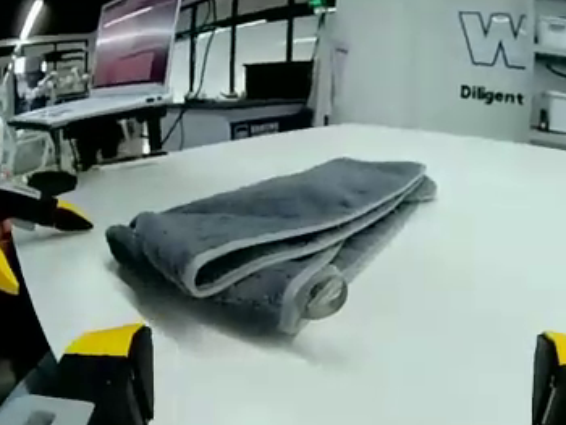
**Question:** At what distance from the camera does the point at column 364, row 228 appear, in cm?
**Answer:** approximately 31.6 centimeters

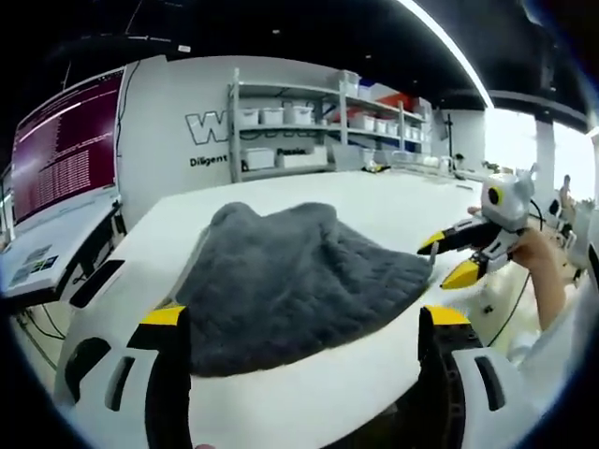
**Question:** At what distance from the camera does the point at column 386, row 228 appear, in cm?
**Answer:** approximately 39.8 centimeters

